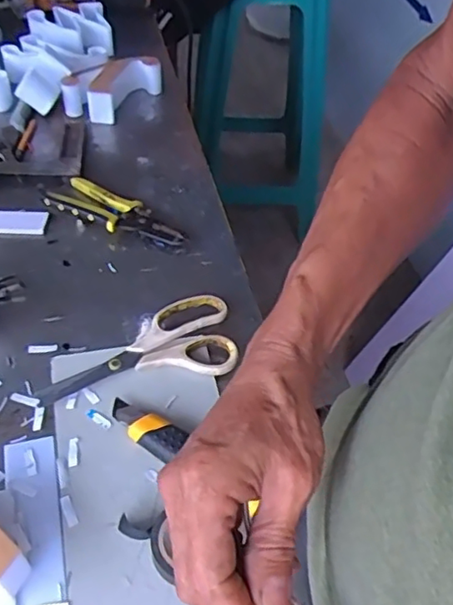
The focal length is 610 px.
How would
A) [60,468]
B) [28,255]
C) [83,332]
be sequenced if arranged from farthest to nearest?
[28,255]
[83,332]
[60,468]

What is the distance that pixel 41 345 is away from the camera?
1.809 ft

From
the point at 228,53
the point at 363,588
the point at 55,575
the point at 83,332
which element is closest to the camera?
the point at 363,588

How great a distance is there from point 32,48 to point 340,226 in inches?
25.60

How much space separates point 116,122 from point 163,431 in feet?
1.586

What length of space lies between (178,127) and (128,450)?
1.573 ft

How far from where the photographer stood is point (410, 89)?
38.6 centimetres

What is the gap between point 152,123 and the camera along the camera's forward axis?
0.831m

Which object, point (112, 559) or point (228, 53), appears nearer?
point (112, 559)

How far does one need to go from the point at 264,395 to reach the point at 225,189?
1424 mm

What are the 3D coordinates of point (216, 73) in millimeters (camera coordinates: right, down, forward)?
(-25, -573, 1574)

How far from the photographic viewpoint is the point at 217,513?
0.859ft

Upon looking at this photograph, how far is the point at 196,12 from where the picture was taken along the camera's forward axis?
4.493 ft

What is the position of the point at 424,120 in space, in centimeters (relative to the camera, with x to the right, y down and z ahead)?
(11.9, -10.9, 37.4)

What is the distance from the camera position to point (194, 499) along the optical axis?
0.862 ft

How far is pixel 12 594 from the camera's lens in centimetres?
39.9

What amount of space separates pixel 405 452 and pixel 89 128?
64.5 cm

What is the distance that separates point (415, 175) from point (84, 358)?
31.8 centimetres

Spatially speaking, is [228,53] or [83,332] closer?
[83,332]

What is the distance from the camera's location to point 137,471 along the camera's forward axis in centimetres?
46.7

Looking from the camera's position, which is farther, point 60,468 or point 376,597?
point 60,468

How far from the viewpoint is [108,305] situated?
590mm

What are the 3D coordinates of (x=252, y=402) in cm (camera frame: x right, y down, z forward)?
(1.3, 4.9, 29.2)
